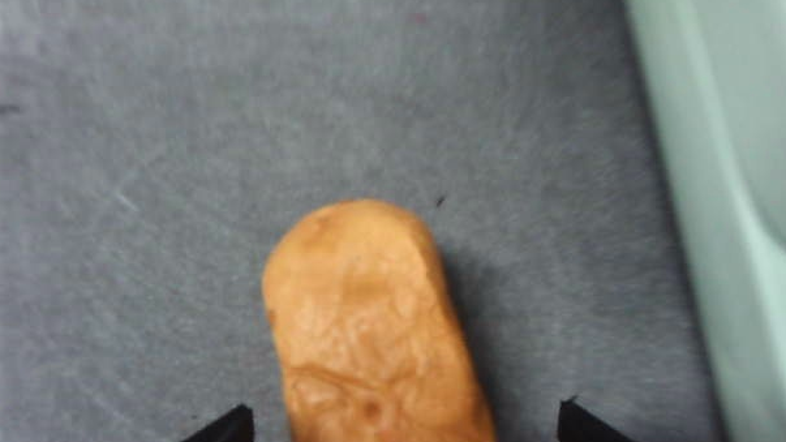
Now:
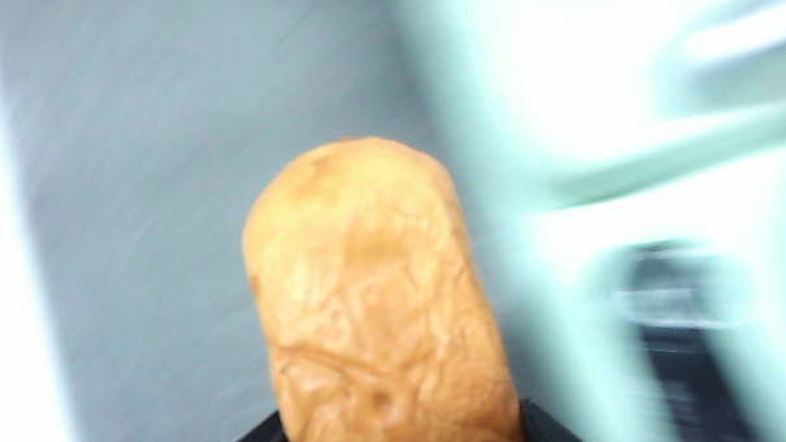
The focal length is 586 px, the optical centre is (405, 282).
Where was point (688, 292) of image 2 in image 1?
out of view
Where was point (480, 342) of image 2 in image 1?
moved
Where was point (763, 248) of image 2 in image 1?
out of view
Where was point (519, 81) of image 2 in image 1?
out of view
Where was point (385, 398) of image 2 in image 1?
moved
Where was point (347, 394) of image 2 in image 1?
moved
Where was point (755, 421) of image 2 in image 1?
out of view
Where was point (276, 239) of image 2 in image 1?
moved
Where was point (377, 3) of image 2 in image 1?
out of view
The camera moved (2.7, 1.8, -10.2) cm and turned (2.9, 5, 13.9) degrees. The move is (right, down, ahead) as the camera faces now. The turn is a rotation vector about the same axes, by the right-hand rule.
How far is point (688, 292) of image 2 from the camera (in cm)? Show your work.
In image 1: out of view, so can't triangulate
Depth ≈ 24.6 cm
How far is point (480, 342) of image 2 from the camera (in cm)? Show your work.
In image 1: it moved, so can't triangulate
Depth ≈ 11.3 cm
